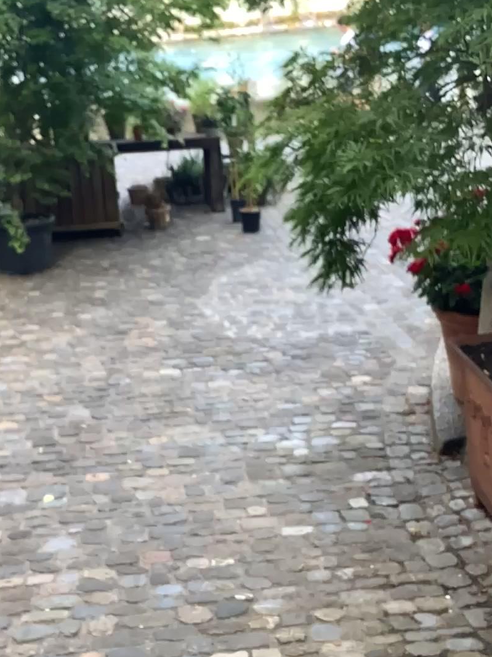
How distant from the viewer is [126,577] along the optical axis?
3.14 m

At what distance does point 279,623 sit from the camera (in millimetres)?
2859

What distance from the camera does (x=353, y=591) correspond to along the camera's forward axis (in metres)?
3.02

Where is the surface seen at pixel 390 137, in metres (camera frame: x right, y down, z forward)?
(0.36, -0.48, 2.51)

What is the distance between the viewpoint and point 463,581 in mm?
3036

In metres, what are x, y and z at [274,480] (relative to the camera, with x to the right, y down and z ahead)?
(0.11, 0.58, 3.83)

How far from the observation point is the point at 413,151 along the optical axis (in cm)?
248

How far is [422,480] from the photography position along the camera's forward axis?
3788 millimetres

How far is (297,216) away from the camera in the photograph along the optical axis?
2.64 m

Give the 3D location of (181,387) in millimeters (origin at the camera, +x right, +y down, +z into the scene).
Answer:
(-315, 292, 4889)

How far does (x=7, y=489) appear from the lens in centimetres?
380

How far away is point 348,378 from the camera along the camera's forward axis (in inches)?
193
